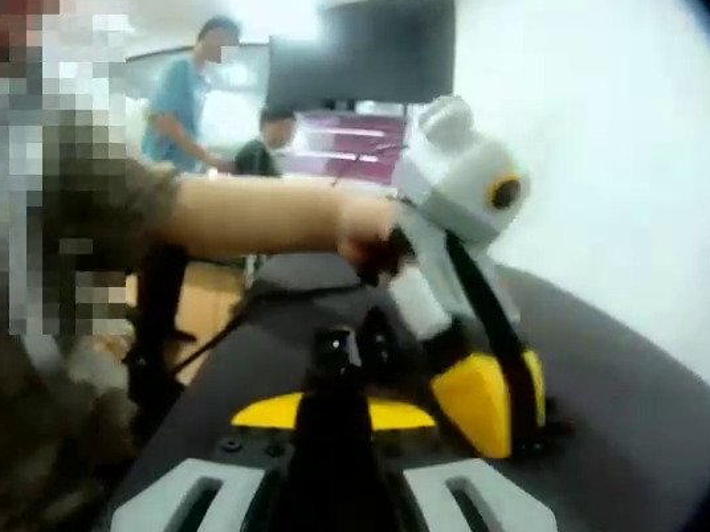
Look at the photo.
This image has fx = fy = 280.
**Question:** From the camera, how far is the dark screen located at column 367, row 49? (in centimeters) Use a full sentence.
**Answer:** The dark screen located at column 367, row 49 sits 61.1 cm from the camera.

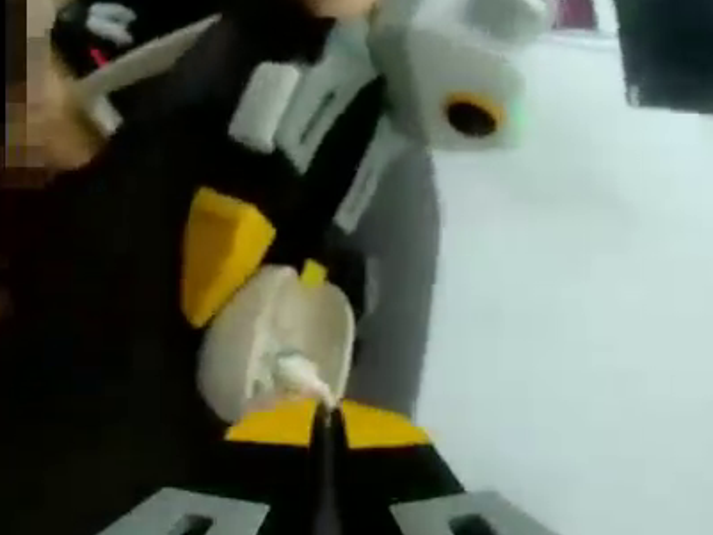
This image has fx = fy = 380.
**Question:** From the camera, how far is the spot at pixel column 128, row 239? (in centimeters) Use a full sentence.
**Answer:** The spot at pixel column 128, row 239 sits 10.7 cm from the camera.

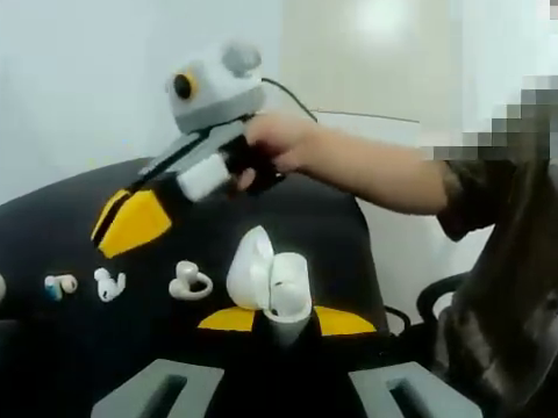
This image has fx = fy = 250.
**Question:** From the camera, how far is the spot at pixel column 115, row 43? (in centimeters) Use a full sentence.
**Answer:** The spot at pixel column 115, row 43 sits 54.2 cm from the camera.

